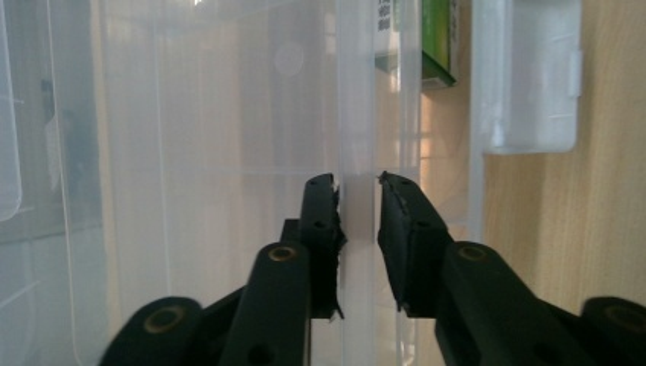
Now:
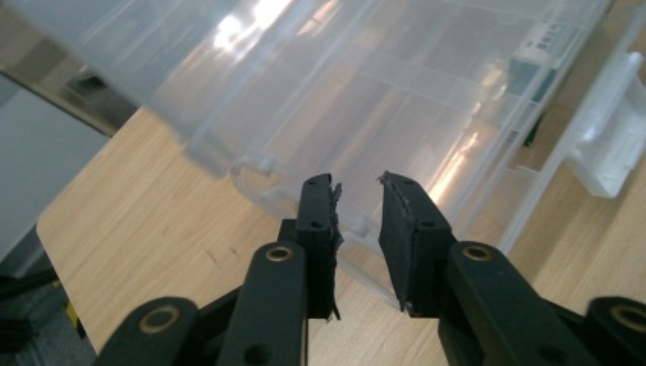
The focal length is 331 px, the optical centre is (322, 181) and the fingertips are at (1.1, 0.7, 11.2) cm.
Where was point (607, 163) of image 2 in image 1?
[547, 103]
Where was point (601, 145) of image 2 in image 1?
[528, 86]
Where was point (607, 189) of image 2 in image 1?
[562, 139]
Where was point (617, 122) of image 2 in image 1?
[534, 40]
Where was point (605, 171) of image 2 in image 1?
[550, 113]
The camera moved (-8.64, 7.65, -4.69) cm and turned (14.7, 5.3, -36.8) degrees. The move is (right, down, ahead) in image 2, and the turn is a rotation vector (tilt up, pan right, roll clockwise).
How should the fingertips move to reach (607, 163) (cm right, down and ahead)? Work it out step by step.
Same point in image 1: (547, 103)
Lens distortion: small
With the camera's turn undone = (547, 103) rotated by (-14.7, -5.3, 36.8) degrees = (487, 321)
Shift in y = 321 - 163 = 158 px
Pixels from centre = 321 - 181 = 140 px
Depth = (focal length × move down - pixels from centre × move ahead) / shift = (331 × 7.65 - 140 × (-4.69)) / 158 = (2532.15 - (-656.6)) / 158 = 3188.75 / 158 = 20.2 cm
Right of the camera ≈ 17.6 cm
Down from the camera ≈ -1.1 cm
Offset = (right, down, depth) - fingertips = (17.6, -1.1, 20.2) - (1.1, 0.7, 11.2) = (16.5, -1.8, 9.0) cm
Would closing now pinch that exact spot? no
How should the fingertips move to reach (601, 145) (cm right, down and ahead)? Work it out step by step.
Same point in image 1: (528, 86)
Lens distortion: small
With the camera's turn undone = (528, 86) rotated by (-14.7, -5.3, 36.8) degrees = (480, 296)
Shift in y = 296 - 145 = 151 px
Pixels from centre = 296 - 181 = 115 px
Depth = (focal length × move down - pixels from centre × move ahead) / shift = (331 × 7.65 - 115 × (-4.69)) / 151 = (2532.15 - (-539.35)) / 151 = 3071.5 / 151 = 20.3 cm
Right of the camera ≈ 17.3 cm
Down from the camera ≈ -2.2 cm
Offset = (right, down, depth) - fingertips = (17.3, -2.2, 20.3) - (1.1, 0.7, 11.2) = (16.2, -2.9, 9.1) cm
Would closing now pinch that exact spot? no
